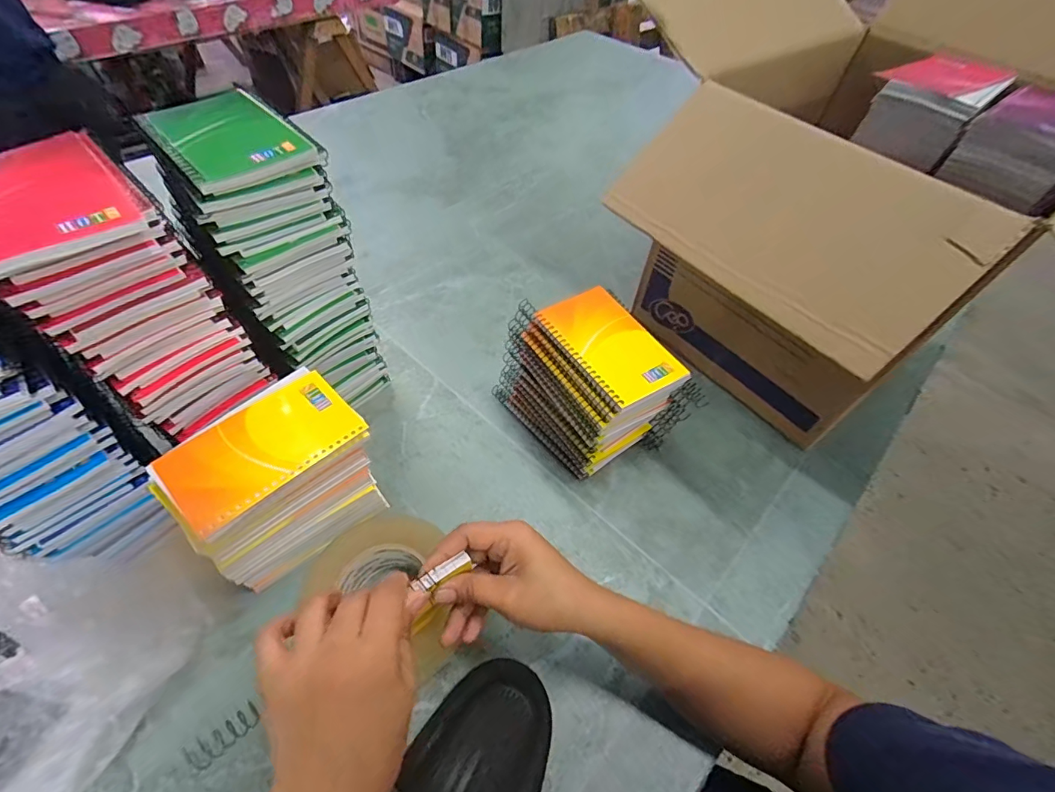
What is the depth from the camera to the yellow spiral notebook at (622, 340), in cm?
42.0
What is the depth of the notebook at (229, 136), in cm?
34.4
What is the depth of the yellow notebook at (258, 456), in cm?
35.0
